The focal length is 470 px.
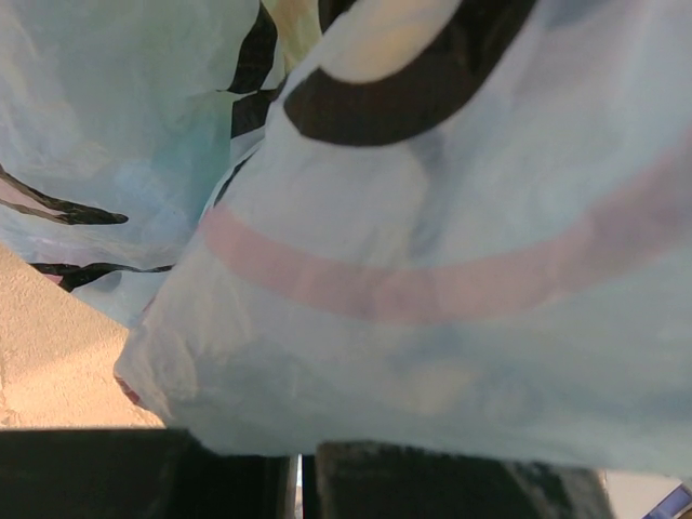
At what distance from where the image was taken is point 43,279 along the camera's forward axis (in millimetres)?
144

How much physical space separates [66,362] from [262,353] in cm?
14.3

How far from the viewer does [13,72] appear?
0.264 ft

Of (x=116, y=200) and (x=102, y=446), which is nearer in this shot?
(x=102, y=446)

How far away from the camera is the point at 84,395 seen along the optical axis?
0.591 feet

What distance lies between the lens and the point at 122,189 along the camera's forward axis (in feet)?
0.315

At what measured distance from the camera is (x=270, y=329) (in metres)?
0.060

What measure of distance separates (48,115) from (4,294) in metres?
0.084

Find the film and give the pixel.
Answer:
(469, 270)

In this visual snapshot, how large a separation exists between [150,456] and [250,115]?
3.47 inches

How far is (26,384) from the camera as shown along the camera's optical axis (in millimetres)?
162

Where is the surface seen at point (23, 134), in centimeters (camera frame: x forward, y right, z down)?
(8.5, -6.1, -2.4)

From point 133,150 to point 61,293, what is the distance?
8.3 centimetres

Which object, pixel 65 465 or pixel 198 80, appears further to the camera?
pixel 198 80

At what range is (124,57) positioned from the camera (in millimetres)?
87

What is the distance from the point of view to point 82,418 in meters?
0.187

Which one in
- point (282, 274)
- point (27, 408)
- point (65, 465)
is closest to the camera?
point (65, 465)

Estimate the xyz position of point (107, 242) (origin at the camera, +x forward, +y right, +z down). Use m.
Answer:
(0.105, -0.055, -0.004)
